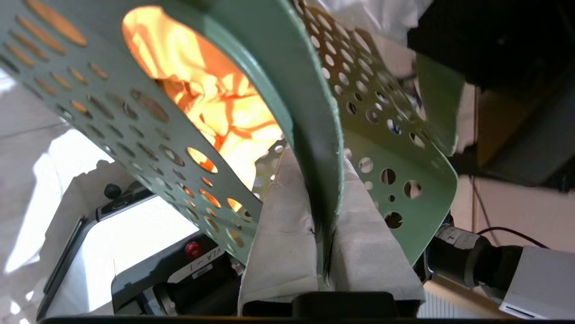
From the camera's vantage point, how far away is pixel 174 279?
504 millimetres

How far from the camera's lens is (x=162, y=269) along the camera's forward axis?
0.490m

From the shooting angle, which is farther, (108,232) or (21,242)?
(21,242)

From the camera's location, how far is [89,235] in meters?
0.415

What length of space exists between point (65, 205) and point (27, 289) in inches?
7.33

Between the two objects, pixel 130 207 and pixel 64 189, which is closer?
pixel 130 207

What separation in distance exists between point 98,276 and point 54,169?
11.76 inches

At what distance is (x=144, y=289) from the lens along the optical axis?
1.580 ft

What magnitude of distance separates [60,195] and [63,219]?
52mm

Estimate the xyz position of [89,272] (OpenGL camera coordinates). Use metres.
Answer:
(-0.290, -0.160, -0.432)

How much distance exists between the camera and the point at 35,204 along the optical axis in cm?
59.3

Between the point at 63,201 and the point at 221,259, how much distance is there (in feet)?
1.217

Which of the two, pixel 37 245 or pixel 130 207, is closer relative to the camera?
pixel 130 207

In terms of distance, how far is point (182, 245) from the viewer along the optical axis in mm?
503

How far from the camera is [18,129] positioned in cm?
56.5

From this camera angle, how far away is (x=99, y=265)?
436mm

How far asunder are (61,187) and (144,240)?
0.296 meters

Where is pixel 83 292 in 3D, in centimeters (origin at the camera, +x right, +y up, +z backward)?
(-30.5, -19.3, -44.0)

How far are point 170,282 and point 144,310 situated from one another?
5.9cm

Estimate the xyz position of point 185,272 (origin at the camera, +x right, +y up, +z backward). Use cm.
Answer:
(-17.5, -18.8, -51.1)

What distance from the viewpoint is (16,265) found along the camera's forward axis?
1.952 feet
